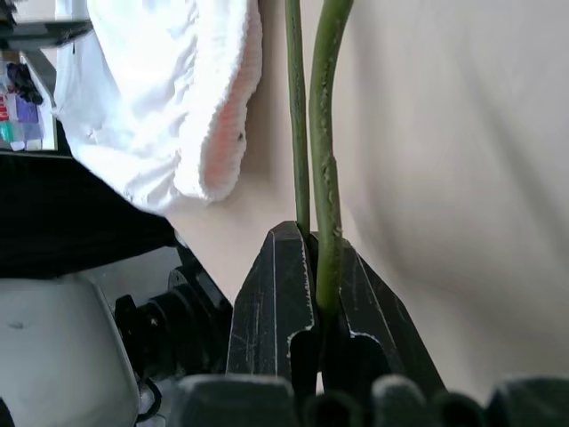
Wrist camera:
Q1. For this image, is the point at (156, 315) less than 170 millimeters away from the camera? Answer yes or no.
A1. no

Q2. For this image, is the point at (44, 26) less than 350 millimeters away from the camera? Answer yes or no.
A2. yes

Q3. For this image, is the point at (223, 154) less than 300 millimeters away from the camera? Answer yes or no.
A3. yes

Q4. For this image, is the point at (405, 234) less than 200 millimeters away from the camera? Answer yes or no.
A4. yes

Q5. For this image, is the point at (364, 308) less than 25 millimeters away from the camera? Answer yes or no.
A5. no

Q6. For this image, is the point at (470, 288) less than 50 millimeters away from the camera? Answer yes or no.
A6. no

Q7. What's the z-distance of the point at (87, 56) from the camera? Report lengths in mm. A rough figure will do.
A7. Estimated at 266 millimeters.

